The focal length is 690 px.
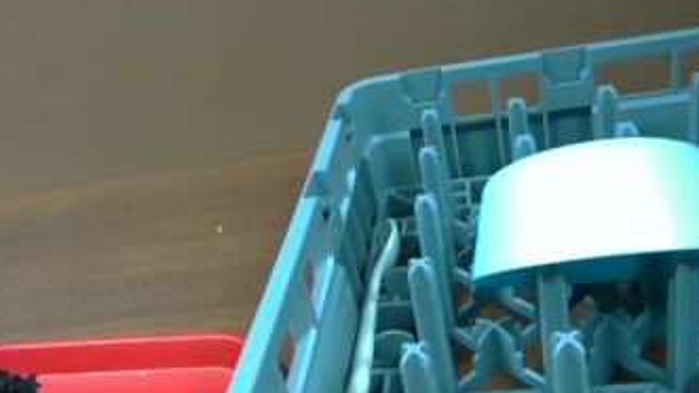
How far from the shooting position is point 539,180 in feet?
0.913

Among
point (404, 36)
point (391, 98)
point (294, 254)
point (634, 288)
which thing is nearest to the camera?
point (294, 254)

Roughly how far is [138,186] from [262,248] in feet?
0.667

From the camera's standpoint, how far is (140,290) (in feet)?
1.609

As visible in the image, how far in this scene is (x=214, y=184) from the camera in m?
0.617

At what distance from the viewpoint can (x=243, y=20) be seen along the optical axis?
59.7 cm

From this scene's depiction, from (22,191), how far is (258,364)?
1.821 feet

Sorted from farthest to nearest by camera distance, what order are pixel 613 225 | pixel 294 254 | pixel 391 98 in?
pixel 391 98 → pixel 294 254 → pixel 613 225

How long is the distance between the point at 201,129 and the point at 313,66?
12.7cm

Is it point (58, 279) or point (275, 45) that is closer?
point (58, 279)

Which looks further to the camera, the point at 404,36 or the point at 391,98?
the point at 404,36

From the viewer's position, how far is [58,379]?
41.6 centimetres

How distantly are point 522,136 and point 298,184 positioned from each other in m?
0.222

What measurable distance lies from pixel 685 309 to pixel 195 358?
0.853ft

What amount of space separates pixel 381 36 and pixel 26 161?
1.239ft

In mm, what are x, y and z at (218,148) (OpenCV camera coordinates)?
(-126, -46, 660)

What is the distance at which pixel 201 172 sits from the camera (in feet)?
2.118

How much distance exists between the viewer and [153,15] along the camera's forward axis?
601mm

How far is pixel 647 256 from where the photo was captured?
24.9 cm

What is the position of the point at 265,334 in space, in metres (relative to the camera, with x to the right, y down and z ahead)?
(-0.031, 0.050, 0.253)

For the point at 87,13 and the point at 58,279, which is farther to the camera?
the point at 87,13

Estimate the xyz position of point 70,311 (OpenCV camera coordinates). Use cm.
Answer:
(-19.6, 8.0, 48.5)

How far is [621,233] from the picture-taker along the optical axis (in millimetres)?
249
